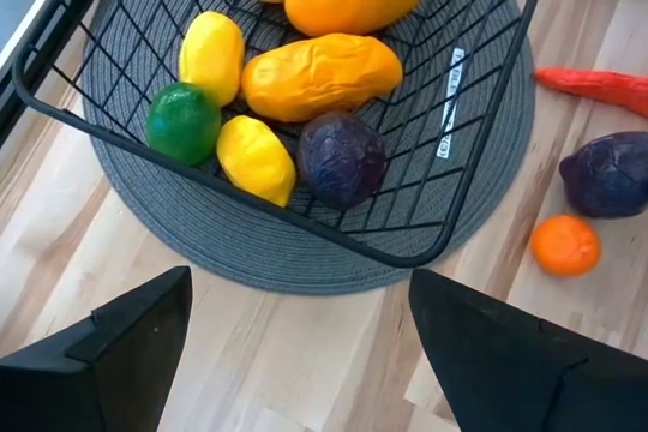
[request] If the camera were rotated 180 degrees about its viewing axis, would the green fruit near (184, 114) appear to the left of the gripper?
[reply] no
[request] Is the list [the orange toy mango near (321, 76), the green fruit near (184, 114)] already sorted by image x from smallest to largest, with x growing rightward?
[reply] no
